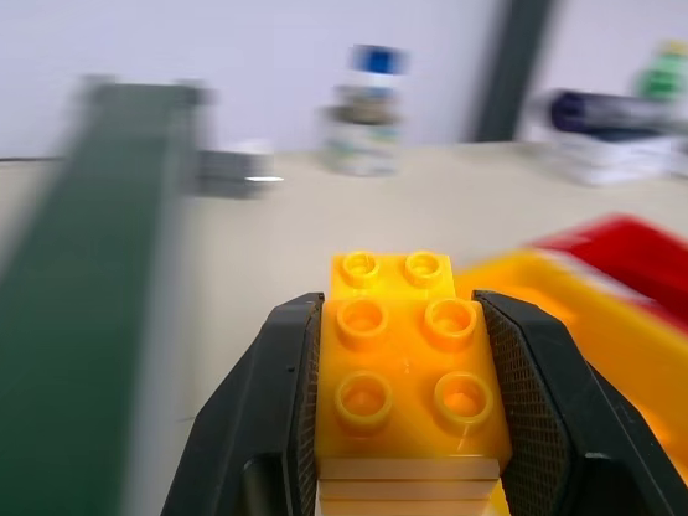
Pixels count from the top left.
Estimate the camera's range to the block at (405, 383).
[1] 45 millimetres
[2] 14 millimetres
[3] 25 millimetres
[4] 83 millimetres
4

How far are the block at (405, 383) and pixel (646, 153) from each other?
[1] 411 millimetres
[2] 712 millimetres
2

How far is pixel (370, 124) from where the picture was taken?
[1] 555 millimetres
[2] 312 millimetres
1

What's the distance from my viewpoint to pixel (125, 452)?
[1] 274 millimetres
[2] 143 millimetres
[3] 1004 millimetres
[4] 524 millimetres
2

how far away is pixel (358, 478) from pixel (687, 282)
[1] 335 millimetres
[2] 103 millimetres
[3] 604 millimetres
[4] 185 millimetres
1

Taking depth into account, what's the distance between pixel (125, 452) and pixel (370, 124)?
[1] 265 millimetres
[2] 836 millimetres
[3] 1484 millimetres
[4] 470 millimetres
4

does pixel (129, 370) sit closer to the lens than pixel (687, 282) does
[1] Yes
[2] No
1

